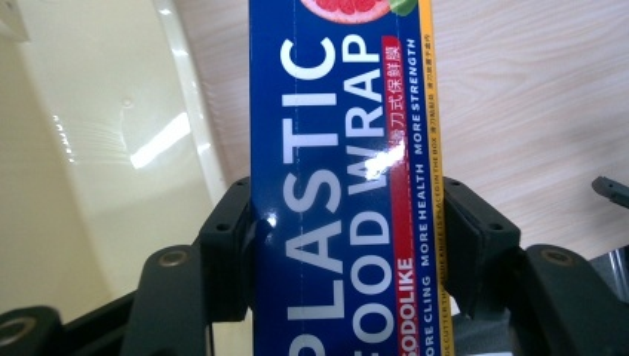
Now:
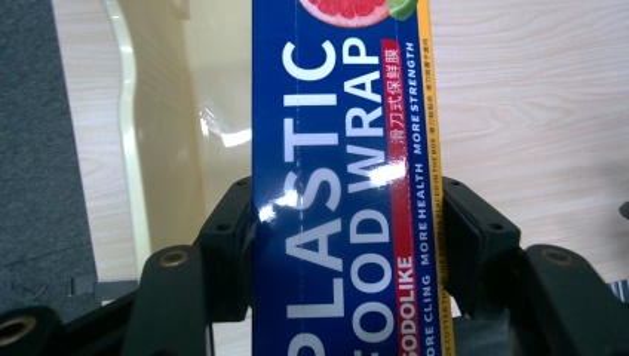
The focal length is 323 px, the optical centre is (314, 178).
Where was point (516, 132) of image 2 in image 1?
[463, 112]
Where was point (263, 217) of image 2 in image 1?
moved
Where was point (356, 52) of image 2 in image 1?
moved
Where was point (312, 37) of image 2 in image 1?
moved
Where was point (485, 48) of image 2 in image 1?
hidden
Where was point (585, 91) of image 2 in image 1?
[537, 49]
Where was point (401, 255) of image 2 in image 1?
moved
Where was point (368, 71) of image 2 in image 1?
moved
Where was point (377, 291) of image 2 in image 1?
moved
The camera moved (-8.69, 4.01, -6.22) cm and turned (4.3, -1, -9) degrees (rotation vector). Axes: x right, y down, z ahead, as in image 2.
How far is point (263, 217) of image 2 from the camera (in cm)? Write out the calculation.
Match in image 1: it moved, so can't triangulate
Estimated depth ≈ 8.6 cm
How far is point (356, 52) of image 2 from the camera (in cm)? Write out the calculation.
Match in image 1: it moved, so can't triangulate
Estimated depth ≈ 9.3 cm
